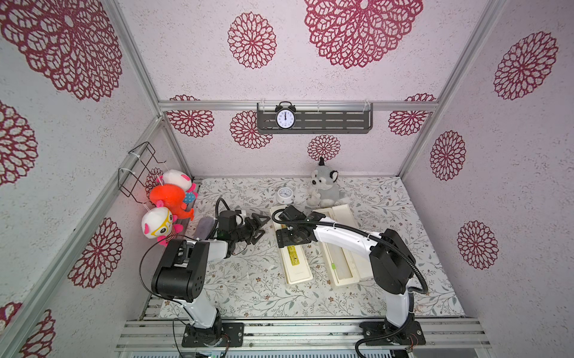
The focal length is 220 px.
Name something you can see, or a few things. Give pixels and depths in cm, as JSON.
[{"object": "white pink plush top", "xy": [178, 178], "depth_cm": 96.5}, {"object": "black alarm clock", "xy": [285, 115], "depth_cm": 91.1}, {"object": "red plush toy", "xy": [172, 196], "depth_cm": 89.0}, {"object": "black wire basket", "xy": [137, 160], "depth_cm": 79.4}]
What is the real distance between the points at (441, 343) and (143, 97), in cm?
142.0
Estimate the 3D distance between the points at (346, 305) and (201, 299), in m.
0.52
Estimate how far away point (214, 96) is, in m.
0.93
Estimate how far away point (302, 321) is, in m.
0.79
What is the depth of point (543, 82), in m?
0.59
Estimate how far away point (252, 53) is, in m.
0.81
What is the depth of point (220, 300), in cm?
83.2
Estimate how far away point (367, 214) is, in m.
1.09
